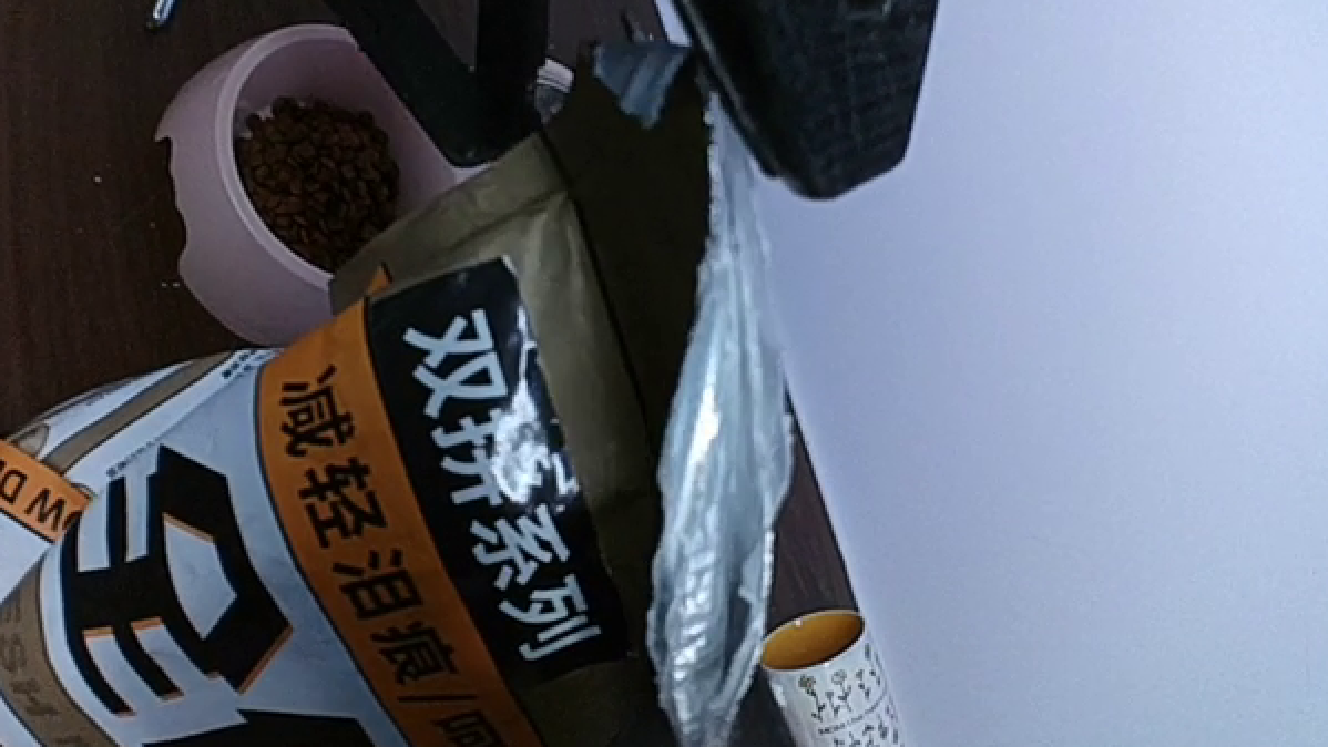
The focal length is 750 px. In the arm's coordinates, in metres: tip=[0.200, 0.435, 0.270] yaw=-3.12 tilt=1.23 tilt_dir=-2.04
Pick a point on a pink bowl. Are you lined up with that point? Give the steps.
Pink bowl: pixel (247, 278)
Going straight down, the gripper lands at: (180, 635)
Offset right in the image ≈ -0.015 m, after correcting for the viewing angle (in raw pixels, the point is right of the landing spot)
Offset up in the image ≈ 0.144 m
Image right, in the arm's axes = (cos(yaw), sin(yaw)) = (cos(-3.12), sin(-3.12)) = (-1.000, -0.022)
Image up, in the arm's axes = (-sin(yaw), cos(yaw)) = (0.022, -1.000)
Move = offset right × image right + offset up × image up = -0.015 × (-1.000, -0.022) + 0.144 × (0.022, -1.000) = (0.018, -0.144) m
Goal = tip + move = (0.200, 0.435) + (0.018, -0.144) = (0.218, 0.291) m
Distance to move = √(0.018² + (-0.144)²) = 0.145 m
Lined up (within 0.02 m)? 0.145 ≥ 0.02, so no
